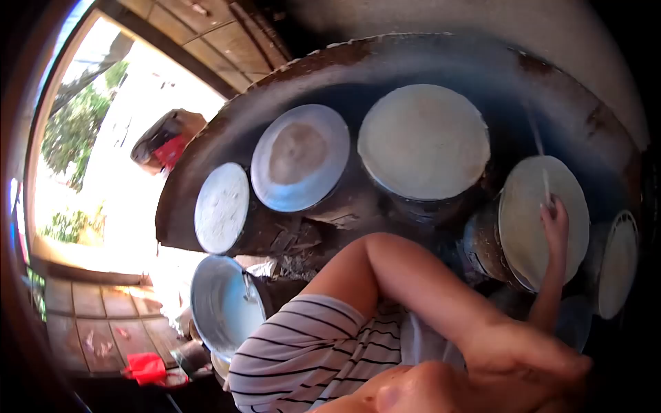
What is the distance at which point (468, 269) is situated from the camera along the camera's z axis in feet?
2.682

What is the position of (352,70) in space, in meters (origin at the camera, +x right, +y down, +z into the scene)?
(0.070, -0.483, 0.681)

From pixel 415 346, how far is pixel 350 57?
77.9 cm

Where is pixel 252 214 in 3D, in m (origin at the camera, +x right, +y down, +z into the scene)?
(-0.303, 0.056, 0.747)

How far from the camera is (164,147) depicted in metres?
1.345

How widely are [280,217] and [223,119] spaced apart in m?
0.489

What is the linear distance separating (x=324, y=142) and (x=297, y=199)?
0.193 m

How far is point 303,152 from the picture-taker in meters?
0.647

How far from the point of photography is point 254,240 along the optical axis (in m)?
0.809

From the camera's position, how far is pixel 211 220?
29.81 inches

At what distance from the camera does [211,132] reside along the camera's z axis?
2.569 ft

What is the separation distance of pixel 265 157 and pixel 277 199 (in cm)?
17.7

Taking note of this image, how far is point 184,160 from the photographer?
81.5 cm

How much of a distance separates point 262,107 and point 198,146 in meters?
0.348

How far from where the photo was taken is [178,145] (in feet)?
4.641

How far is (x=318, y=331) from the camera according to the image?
0.539 feet

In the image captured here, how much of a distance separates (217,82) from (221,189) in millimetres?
1510

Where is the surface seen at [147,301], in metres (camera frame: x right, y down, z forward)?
(-2.390, 1.306, 1.655)
